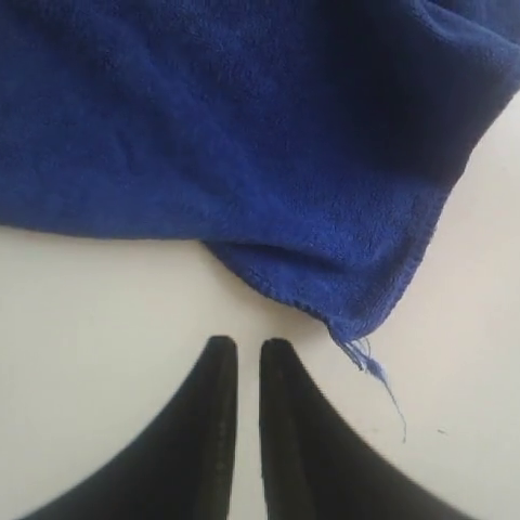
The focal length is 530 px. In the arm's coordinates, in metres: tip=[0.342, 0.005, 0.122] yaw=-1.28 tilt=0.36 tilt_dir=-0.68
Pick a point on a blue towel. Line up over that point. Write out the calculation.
Blue towel: pixel (297, 135)
Spot straight below the gripper: (162, 267)
Error right in the picture ≈ 0.061 m
Error up in the picture ≈ 0.058 m
Picture right, in the arm's axes = (cos(yaw), sin(yaw)) = (cos(-1.28), sin(-1.28)) = (0.287, -0.958)
Picture up, in the arm's axes = (-sin(yaw), cos(yaw)) = (0.958, 0.287)
Move = error right · picture right + error up · picture up = 0.061 · (0.287, -0.958) + 0.058 · (0.958, 0.287) = (0.073, -0.042) m
Target = tip + move = (0.342, 0.005) + (0.073, -0.042) = (0.415, -0.037) m
Distance to move = √(0.073² + (-0.042)²) = 0.084 m
Lined up before the move (within 0.02 m)? 0.084 ≥ 0.02, so no
